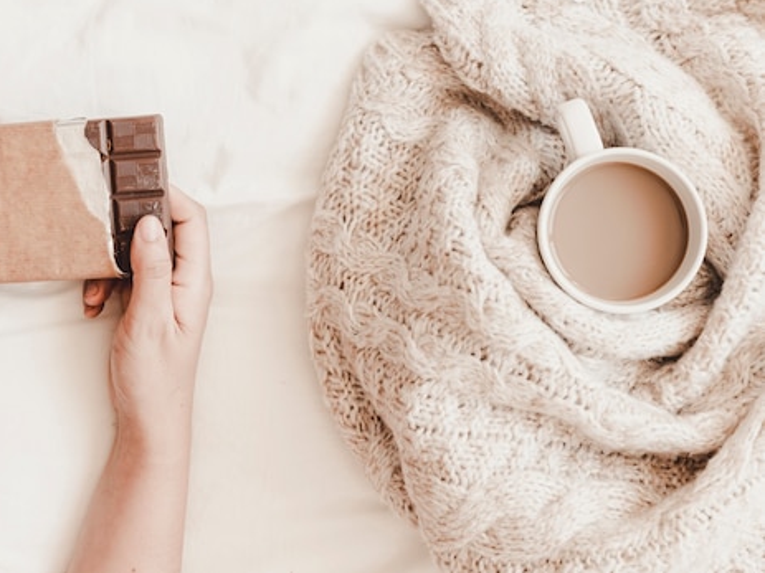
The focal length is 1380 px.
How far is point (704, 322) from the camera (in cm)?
70.2
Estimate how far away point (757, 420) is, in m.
0.680
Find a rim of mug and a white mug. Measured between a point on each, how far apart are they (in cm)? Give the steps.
Rim of mug: pixel (688, 208), depth ≈ 67.5 cm
White mug: pixel (618, 222), depth ≈ 68.1 cm
Gap across the image ≈ 3.3 cm
Depth gap = 68.1 − 67.5 = 0.6 cm
Distance = √(gap across the image² + depth gap²) = √(3.3² + 0.6²) = 3.4 cm
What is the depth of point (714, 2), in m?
0.732
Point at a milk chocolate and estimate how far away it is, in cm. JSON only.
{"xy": [0, 202], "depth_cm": 69.8}
